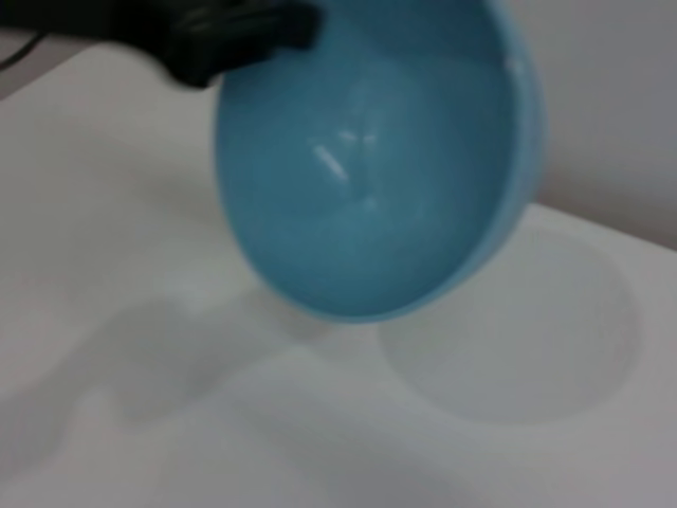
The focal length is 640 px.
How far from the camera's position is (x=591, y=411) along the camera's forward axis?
0.361 m

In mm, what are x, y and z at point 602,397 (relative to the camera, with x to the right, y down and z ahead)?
(145, 80, 365)

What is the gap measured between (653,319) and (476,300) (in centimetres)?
10.6

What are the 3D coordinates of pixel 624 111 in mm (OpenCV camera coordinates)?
(178, -92, 412)

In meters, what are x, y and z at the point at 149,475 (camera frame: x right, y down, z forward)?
(-0.114, 0.128, 0.375)

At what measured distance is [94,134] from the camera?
0.632 metres

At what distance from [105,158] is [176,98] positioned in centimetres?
10.0

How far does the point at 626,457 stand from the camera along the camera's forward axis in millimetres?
340

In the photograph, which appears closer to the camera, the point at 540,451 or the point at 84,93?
the point at 540,451

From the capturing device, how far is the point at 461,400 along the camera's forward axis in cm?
37.6

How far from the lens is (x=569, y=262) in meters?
0.435

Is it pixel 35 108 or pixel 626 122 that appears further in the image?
pixel 35 108

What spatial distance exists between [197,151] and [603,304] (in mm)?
371

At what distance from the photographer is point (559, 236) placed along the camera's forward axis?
1.484 feet

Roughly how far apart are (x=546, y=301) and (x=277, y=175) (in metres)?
0.192

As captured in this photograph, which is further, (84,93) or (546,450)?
(84,93)

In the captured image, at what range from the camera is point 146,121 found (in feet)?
2.083

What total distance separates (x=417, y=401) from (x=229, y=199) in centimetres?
16.1

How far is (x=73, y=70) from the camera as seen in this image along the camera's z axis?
72.7cm

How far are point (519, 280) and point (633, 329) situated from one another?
0.075 m

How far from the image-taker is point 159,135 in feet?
2.016
